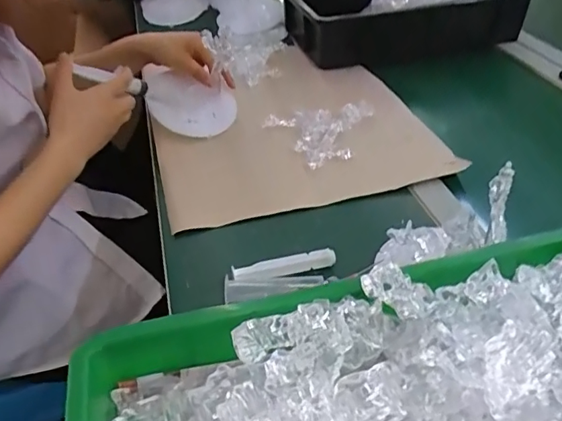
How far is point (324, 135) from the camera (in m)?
0.688
